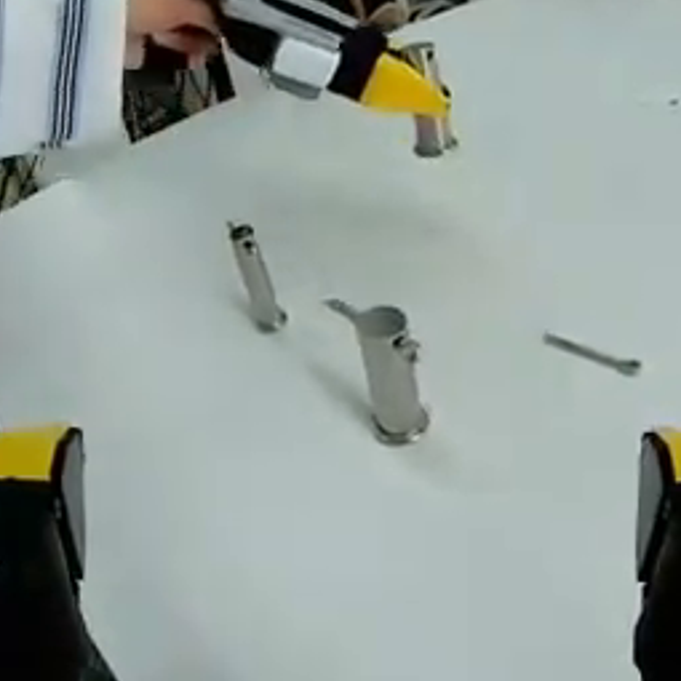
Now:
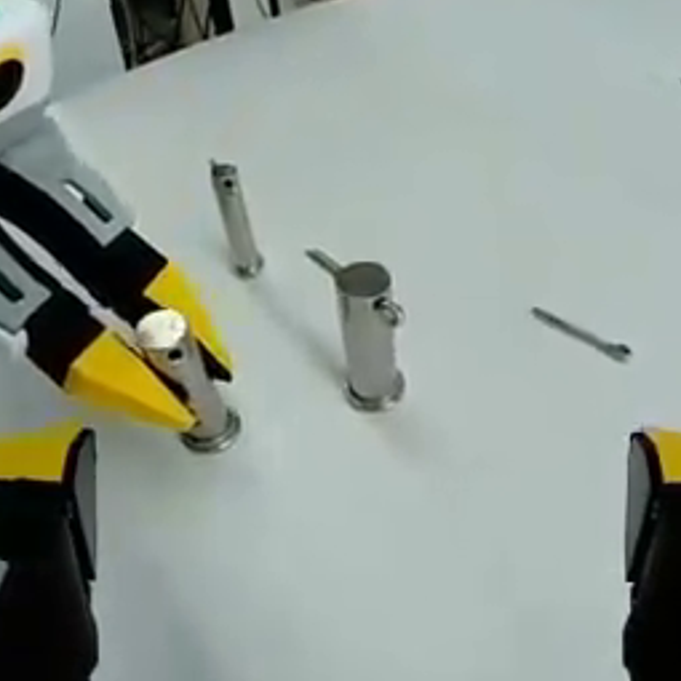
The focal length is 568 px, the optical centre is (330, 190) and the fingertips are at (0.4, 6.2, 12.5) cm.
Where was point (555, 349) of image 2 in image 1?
[569, 371]
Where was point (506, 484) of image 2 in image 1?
[528, 500]
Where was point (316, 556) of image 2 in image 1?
[351, 581]
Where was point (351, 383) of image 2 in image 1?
[378, 420]
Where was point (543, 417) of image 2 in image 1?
[560, 435]
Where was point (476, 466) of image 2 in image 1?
[500, 485]
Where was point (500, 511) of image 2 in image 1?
[524, 525]
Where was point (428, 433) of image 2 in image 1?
[452, 460]
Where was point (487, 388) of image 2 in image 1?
[506, 413]
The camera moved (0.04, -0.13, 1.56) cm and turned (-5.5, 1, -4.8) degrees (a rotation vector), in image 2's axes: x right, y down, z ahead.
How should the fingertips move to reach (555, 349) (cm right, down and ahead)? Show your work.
In image 1: (569, 371)
Lens distortion: too large to triangulate
Depth ~ 23.4 cm
Right of the camera ~ 10.1 cm
Down from the camera ~ 7.1 cm
From the fingertips = (right, down, depth) - fingertips = (10.1, 7.1, 23.4) - (0.4, 6.2, 12.5) = (9.7, 0.9, 10.9) cm
Between the fingers? no
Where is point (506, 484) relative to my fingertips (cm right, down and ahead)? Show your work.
In image 1: (528, 500)
Lens distortion: too large to triangulate
Depth ~ 18.4 cm
Right of the camera ~ 6.5 cm
Down from the camera ~ 10.9 cm
From the fingertips = (right, down, depth) - fingertips = (6.5, 10.9, 18.4) - (0.4, 6.2, 12.5) = (6.1, 4.7, 5.9) cm
Between the fingers? no
